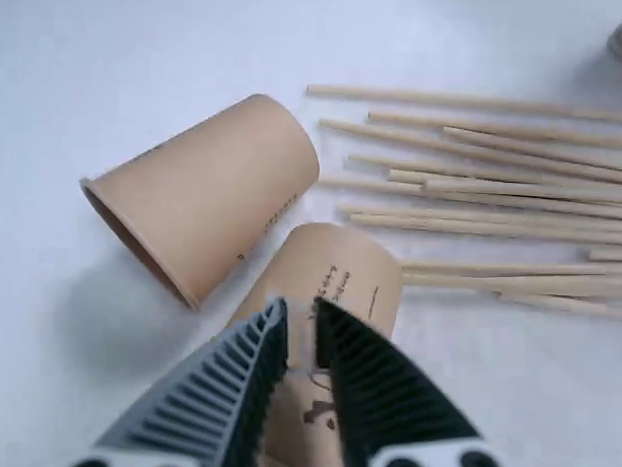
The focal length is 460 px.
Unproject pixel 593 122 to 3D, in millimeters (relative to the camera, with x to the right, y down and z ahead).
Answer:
(134, -53, 222)

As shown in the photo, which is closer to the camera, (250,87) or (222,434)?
(222,434)

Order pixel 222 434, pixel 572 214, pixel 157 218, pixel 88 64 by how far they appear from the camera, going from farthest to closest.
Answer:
pixel 88 64 > pixel 572 214 > pixel 157 218 > pixel 222 434

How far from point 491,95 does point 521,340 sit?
12.0cm

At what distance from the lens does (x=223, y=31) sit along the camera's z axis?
0.877 feet

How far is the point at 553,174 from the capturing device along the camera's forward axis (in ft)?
0.705

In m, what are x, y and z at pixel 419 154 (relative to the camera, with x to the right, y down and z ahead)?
(0.053, -0.038, 0.224)

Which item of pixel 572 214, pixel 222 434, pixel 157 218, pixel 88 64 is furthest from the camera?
pixel 88 64

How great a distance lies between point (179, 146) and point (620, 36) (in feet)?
0.745

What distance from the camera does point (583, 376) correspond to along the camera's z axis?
18.2 cm

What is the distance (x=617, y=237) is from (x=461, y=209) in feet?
0.212

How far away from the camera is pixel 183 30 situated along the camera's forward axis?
27.1 centimetres

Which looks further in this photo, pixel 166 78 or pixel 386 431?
pixel 166 78

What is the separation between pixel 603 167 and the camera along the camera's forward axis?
0.213 meters

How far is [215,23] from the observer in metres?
0.270

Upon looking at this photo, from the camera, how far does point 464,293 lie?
19.7cm

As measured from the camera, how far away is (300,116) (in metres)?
0.240

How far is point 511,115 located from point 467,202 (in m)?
0.053

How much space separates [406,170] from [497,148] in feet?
0.145

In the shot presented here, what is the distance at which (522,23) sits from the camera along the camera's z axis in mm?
247

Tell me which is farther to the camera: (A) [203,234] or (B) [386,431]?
(A) [203,234]

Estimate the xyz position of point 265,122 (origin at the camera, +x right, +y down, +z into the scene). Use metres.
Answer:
(-0.019, -0.046, 0.188)

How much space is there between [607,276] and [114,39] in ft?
0.945
